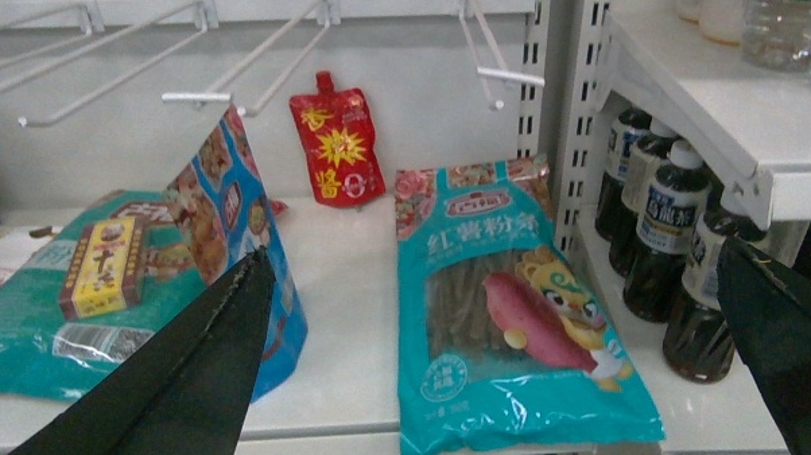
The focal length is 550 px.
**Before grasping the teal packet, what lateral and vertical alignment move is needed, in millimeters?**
Right by 51 mm and down by 302 mm.

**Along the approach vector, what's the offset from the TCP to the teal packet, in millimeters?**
278 mm.

